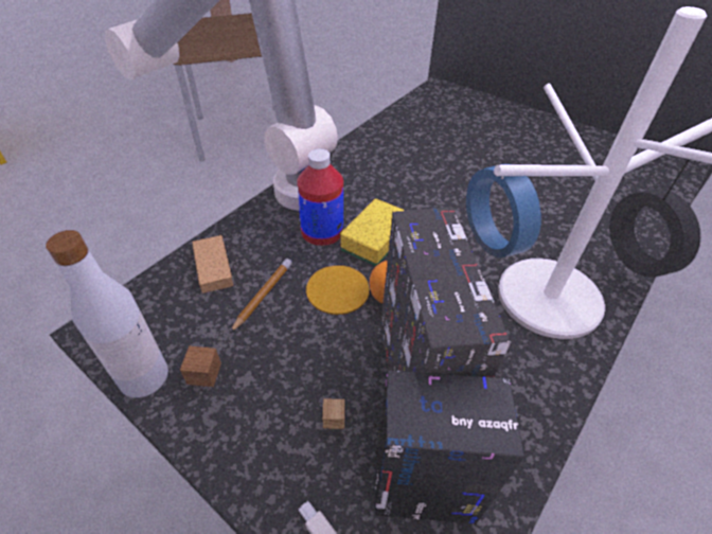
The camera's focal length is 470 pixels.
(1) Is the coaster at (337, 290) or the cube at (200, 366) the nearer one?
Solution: Of the coaster at (337, 290) and the cube at (200, 366), the lower depth value goes to the cube.
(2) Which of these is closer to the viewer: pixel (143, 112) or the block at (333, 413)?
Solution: Measured from the camera, the closer of pixel (143, 112) and the block at (333, 413) is the block at (333, 413).
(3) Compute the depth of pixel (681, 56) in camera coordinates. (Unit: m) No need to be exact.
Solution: The camera sees pixel (681, 56) at a depth of 0.42 m.
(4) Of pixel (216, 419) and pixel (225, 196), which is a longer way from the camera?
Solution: Between pixel (216, 419) and pixel (225, 196), the object deeper in the scene is pixel (225, 196).
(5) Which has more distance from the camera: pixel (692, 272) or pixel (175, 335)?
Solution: For pixel (175, 335) versus pixel (692, 272), the deeper object is pixel (692, 272).
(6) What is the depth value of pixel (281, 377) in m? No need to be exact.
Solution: Looking through the camera, pixel (281, 377) is about 0.58 m away.
